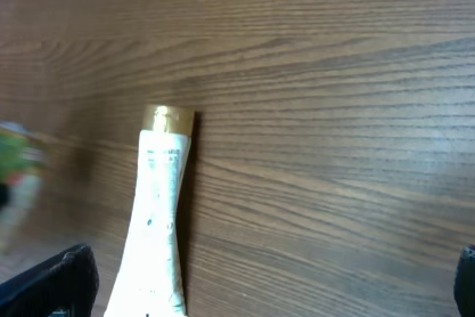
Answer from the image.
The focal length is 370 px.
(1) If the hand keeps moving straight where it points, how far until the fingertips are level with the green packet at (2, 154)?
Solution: The green packet at (2, 154): 21.8 cm.
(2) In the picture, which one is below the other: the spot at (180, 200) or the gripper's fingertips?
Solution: In the picture, the gripper's fingertips are below the spot at (180, 200).
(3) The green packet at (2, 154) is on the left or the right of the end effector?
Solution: The answer is left.
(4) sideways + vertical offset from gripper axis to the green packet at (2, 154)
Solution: Shift 24.7 cm to the left and 8.7 cm down.
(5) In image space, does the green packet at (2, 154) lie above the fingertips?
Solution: Yes.
